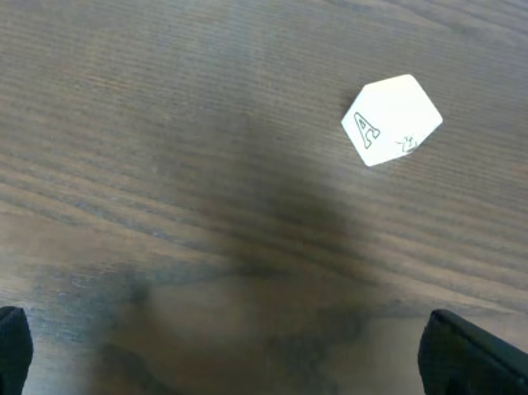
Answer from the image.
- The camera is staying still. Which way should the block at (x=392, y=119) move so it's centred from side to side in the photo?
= left
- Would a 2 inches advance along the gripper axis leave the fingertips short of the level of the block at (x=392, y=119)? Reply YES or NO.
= YES
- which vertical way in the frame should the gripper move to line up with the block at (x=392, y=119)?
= up
